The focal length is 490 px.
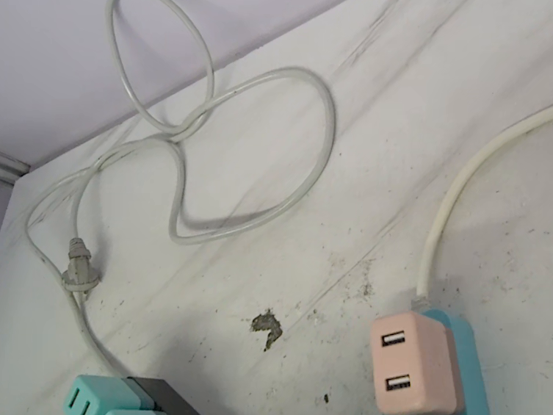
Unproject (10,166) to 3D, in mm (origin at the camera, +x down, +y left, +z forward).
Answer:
(-64, 402, 840)

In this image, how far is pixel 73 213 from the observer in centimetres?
64.2

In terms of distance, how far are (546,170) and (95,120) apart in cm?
60.4

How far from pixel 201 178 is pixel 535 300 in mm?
335

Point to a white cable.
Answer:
[450, 204]

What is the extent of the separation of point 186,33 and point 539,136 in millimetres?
401

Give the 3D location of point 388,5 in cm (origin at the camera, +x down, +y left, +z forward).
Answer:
(-16.5, -9.9, 41.2)

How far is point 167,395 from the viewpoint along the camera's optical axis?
1.355ft

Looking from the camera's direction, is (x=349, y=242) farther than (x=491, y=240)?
Yes

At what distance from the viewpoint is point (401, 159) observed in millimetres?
350

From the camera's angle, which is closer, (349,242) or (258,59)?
(349,242)

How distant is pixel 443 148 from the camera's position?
0.329 metres

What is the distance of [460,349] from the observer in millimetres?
248

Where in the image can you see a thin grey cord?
(252, 83)

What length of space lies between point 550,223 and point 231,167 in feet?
0.967

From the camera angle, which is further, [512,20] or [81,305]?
[81,305]

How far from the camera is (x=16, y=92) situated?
684mm

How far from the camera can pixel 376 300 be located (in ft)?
1.076

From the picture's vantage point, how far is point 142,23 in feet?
1.817
